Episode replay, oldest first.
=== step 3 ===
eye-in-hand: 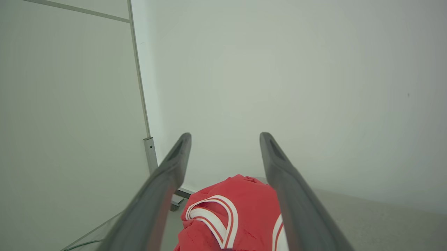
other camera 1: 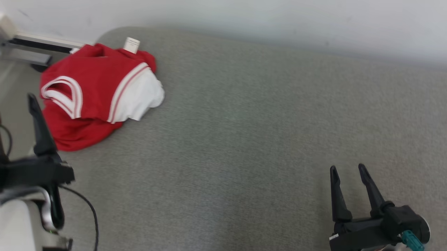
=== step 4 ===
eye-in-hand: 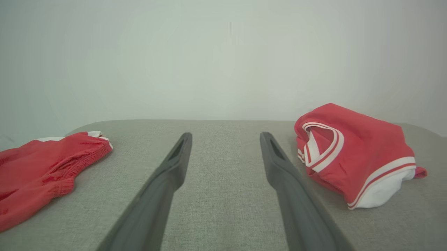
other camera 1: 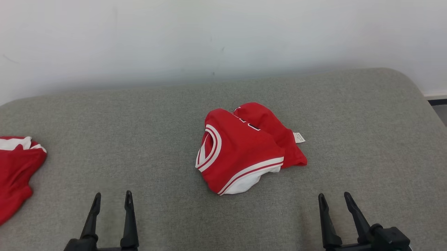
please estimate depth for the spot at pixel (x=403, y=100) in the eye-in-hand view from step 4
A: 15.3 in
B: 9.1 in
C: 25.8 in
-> C
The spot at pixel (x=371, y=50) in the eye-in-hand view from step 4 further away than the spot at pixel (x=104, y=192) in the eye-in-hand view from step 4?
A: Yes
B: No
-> A
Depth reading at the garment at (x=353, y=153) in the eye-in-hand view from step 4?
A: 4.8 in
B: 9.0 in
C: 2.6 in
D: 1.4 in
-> B
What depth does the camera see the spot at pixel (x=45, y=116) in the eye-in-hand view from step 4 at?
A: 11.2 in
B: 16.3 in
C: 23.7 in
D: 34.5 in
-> C
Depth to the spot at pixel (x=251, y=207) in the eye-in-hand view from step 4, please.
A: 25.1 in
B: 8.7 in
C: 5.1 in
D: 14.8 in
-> B
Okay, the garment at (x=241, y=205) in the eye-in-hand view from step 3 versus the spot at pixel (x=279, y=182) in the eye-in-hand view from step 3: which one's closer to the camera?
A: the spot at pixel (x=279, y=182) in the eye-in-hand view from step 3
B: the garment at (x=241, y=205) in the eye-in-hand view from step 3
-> A
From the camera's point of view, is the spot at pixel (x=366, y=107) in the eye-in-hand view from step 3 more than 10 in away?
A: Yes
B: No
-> A
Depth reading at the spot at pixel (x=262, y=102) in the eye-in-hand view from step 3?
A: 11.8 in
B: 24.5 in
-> B
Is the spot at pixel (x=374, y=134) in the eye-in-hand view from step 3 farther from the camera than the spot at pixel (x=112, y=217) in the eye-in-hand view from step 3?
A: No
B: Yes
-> A
